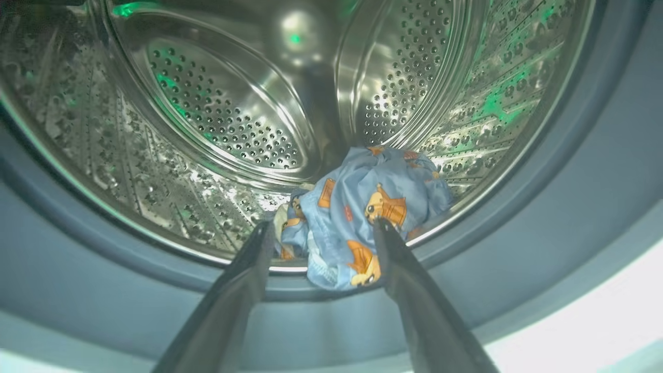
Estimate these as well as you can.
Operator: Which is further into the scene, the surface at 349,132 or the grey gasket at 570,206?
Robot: surface at 349,132
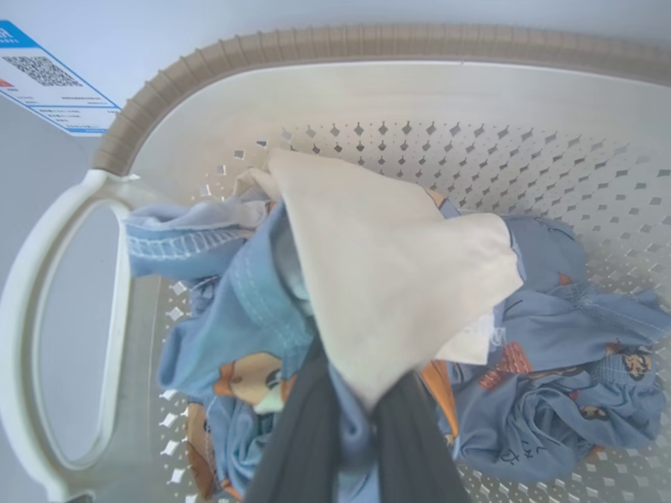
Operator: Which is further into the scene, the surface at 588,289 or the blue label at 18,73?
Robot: surface at 588,289
